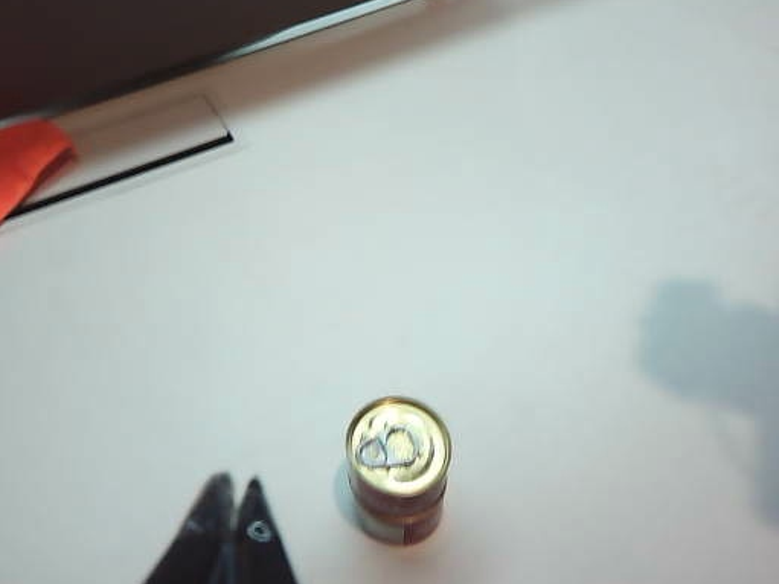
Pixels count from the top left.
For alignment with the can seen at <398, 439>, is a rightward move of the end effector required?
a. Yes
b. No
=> a
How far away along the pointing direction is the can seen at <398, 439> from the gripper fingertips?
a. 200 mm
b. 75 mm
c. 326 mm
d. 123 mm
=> a
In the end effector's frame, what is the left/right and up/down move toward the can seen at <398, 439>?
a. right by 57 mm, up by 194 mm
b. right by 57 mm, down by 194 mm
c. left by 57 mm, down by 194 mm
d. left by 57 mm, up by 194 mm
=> b
